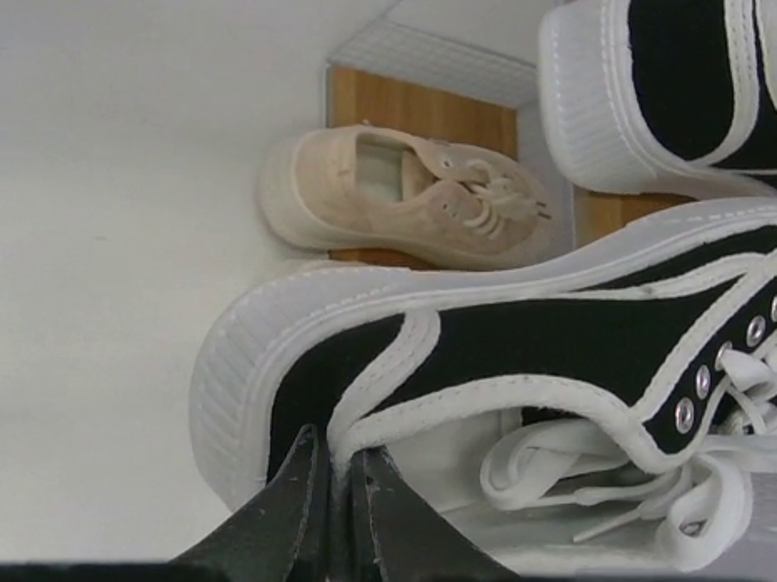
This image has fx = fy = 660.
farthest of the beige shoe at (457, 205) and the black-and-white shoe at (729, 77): beige shoe
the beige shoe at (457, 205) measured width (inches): 3
